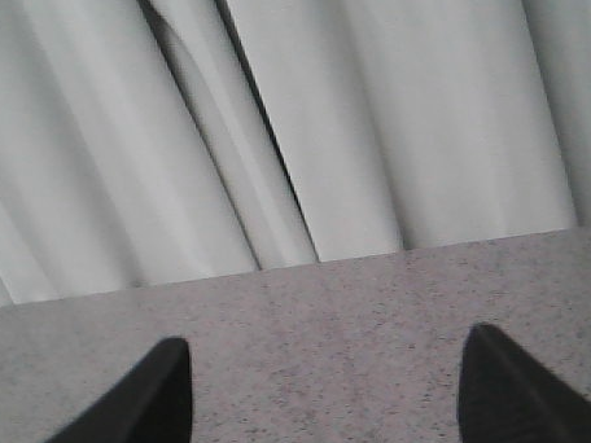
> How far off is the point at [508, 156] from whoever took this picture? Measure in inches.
Seen from the camera, the point at [508, 156] lies at a depth of 22.0 in.
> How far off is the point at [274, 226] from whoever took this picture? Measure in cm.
Looking through the camera, the point at [274, 226] is about 67.9 cm away.
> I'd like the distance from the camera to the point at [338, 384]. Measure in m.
From the viewpoint of this photo, the point at [338, 384] is 0.483 m away.
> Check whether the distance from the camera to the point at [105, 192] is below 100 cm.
yes
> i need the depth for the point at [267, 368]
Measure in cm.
In camera coordinates, the point at [267, 368] has a depth of 53.5 cm.
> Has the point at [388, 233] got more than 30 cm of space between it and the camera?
yes
